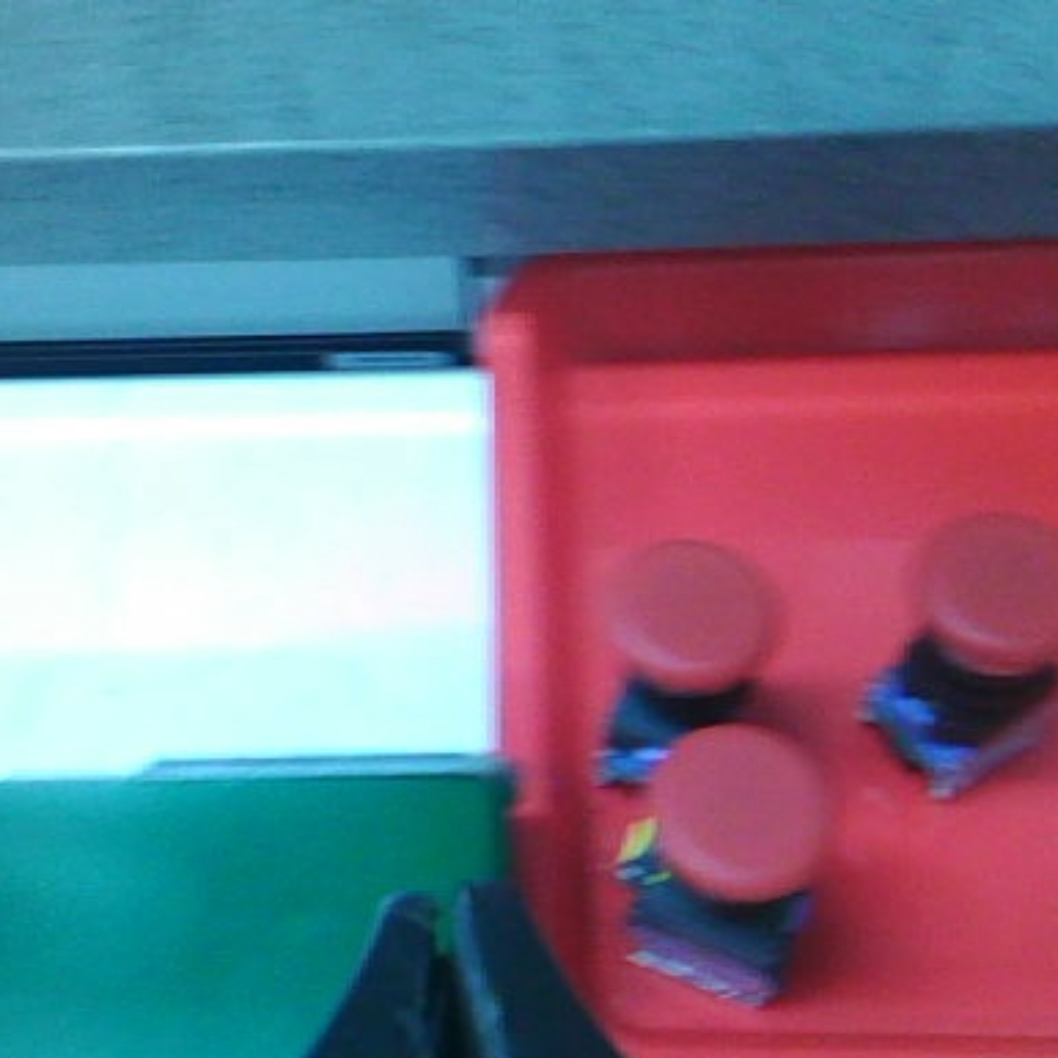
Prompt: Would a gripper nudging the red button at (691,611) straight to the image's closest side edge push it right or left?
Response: Right

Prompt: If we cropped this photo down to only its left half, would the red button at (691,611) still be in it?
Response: No

